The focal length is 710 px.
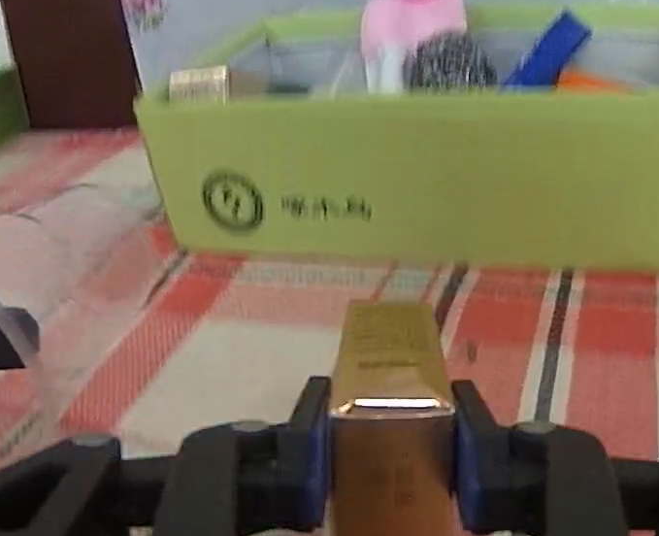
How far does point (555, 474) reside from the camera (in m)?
0.085

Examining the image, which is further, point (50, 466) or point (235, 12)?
point (235, 12)

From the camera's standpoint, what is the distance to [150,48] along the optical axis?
595 mm

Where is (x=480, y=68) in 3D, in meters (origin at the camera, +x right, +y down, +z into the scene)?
(0.078, -0.103, 0.359)

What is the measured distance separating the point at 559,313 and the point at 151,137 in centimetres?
21.9

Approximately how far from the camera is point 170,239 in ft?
1.367

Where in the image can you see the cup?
[47,260]

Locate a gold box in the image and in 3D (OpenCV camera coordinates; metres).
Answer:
(390, 406), at (0.010, 0.023, 0.118)

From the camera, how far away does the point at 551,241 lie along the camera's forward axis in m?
0.315

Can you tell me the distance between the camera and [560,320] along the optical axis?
0.291m

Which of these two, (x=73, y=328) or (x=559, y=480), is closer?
(x=559, y=480)

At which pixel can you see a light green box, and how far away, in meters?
(434, 174), 0.316 meters

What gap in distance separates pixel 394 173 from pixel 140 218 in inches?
7.75

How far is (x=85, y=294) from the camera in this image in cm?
37.5

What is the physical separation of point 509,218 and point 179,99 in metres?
0.187

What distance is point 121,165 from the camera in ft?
1.781

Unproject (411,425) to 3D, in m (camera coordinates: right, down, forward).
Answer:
(0.013, 0.026, 0.117)

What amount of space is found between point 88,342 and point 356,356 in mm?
235

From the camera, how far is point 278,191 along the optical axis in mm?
352

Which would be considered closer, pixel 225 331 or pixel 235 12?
pixel 225 331
